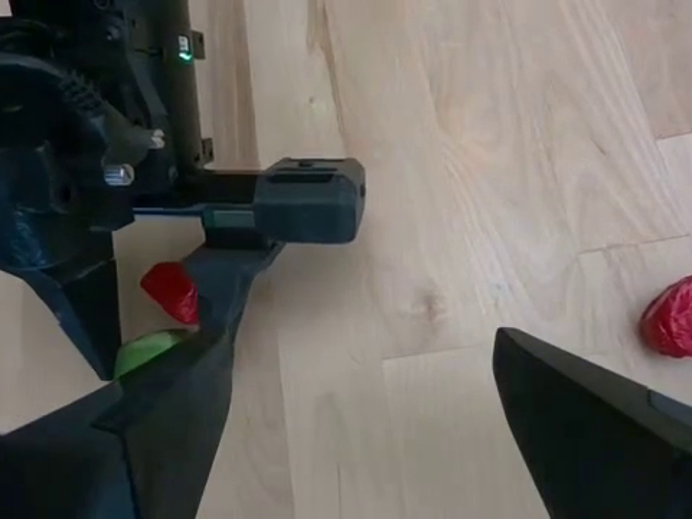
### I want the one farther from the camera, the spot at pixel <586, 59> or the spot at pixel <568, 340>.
The spot at pixel <586, 59>

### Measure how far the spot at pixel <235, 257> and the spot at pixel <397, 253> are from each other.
8.0 centimetres

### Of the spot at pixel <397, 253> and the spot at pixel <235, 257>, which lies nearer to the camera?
The spot at pixel <235, 257>

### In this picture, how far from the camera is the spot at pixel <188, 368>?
7.7 centimetres

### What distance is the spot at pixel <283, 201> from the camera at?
15.0 centimetres

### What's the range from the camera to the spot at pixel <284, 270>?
22.6 centimetres

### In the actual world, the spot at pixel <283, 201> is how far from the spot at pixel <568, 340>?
13.6 centimetres

